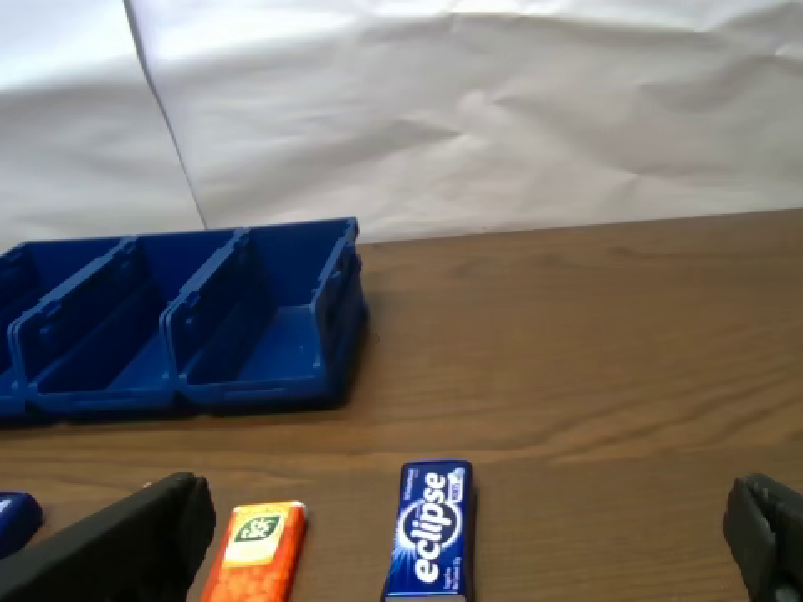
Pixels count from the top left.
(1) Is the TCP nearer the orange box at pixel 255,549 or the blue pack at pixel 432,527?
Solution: It's the blue pack that's closer.
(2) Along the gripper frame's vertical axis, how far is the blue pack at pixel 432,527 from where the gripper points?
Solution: The up/down move of the end effector in its own frame that lines it up with the blue pack at pixel 432,527 is 0.144 meters down.
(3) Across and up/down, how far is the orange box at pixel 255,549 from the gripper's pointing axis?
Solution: The gripper should go 0.110 meters to the left and 0.156 meters down.
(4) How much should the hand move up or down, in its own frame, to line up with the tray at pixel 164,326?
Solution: The TCP, moving up or down in the gripper's own frame to center on the tray at pixel 164,326, needs to go 0.098 meters down.
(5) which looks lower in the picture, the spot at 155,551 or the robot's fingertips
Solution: In the picture, the spot at 155,551 appears lower than the robot's fingertips.
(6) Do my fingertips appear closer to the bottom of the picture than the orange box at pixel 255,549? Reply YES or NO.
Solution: NO.
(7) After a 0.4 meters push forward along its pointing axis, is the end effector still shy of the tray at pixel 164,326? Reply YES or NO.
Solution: NO
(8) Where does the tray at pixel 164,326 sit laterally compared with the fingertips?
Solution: It's 0.199 meters to the left.
